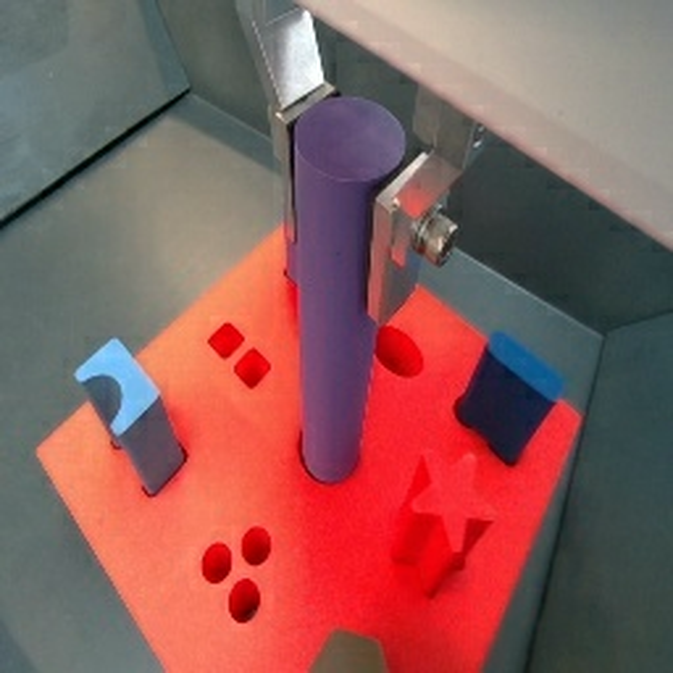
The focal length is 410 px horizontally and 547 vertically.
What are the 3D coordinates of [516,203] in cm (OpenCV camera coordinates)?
(16.1, -8.6, 35.1)

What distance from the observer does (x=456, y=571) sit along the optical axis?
20.5 centimetres

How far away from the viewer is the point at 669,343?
29.8 cm

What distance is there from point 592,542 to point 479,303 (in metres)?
0.166

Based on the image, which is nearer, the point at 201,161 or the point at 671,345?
the point at 671,345

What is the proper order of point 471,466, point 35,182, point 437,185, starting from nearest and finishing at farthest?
point 437,185, point 471,466, point 35,182

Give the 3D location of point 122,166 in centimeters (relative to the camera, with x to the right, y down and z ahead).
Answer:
(-21.9, -13.5, 43.1)

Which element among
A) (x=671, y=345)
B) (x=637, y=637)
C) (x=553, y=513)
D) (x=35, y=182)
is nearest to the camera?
(x=637, y=637)

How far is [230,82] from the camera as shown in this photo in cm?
46.9

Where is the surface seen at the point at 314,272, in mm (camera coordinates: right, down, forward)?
(-5, -17, 141)

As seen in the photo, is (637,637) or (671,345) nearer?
(637,637)

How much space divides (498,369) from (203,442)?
0.163m

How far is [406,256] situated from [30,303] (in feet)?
1.149

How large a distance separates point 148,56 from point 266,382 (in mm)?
386

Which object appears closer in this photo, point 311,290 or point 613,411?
point 311,290

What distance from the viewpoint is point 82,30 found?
43.3 centimetres

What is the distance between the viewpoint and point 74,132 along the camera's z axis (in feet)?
1.378

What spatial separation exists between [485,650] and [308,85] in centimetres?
20.0

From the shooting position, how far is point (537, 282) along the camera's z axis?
366 millimetres

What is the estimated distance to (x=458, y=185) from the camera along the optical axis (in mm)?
373

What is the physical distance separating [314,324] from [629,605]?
20.4cm

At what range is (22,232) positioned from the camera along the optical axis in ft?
1.241

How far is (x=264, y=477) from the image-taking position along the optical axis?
22.6 centimetres
